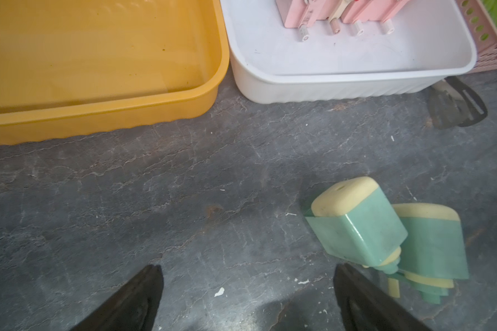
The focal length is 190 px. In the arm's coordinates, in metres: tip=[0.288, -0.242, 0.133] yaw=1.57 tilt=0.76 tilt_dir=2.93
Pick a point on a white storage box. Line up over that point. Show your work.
White storage box: pixel (340, 66)
Spot straight below the gripper: (225, 243)
Offset right in the picture ~ 0.179 m
Offset up in the picture ~ 0.251 m
Picture right, in the arm's axes = (cos(yaw), sin(yaw)) = (cos(1.57), sin(1.57)) = (0.001, 1.000)
Picture up, in the arm's axes = (-sin(yaw), cos(yaw)) = (-1.000, 0.001)
Move = offset right * picture right + offset up * picture up = 0.179 * (0.001, 1.000) + 0.251 * (-1.000, 0.001) = (-0.251, 0.179) m
Goal = tip + move = (0.288, -0.242) + (-0.251, 0.179) = (0.037, -0.063) m
Length of the move = sqrt((-0.251)**2 + 0.179**2) = 0.308 m
Lined up before moving (within 0.02 m)? 0.308 >= 0.02, so no
